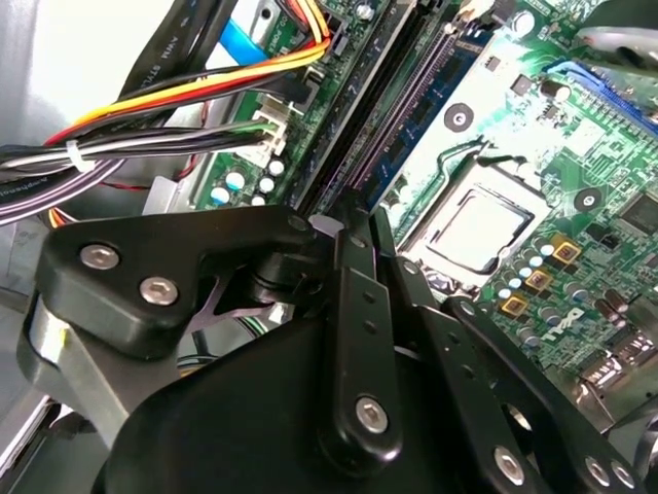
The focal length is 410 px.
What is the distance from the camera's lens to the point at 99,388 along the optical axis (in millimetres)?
68

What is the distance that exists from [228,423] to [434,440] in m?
0.039

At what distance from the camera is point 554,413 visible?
0.092m

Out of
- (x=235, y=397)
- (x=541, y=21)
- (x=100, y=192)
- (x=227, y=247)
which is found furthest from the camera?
(x=100, y=192)

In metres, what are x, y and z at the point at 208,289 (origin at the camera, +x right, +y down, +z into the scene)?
(-0.030, 0.012, 0.103)

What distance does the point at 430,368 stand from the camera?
0.089m

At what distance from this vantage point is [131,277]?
0.242 ft

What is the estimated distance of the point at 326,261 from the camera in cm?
11.8

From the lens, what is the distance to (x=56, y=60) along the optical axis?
16.9 cm

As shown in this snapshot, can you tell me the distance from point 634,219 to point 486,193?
7.6 centimetres

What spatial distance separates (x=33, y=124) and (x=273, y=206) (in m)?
0.142

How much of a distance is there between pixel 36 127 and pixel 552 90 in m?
0.220

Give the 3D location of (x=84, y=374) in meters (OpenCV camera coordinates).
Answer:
(-0.042, 0.023, 0.070)

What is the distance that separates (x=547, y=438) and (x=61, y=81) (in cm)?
21.5

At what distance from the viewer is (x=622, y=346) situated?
227 mm

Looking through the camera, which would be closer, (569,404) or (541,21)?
(569,404)

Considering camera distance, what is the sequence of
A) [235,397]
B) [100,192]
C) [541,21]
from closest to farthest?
1. [235,397]
2. [541,21]
3. [100,192]

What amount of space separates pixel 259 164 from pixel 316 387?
0.317 feet

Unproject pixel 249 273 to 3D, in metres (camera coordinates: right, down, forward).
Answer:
(-0.022, 0.008, 0.113)

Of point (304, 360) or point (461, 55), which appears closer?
point (304, 360)

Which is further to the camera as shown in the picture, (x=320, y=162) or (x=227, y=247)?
(x=320, y=162)

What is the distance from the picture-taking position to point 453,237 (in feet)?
0.615

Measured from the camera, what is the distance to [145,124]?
118 mm
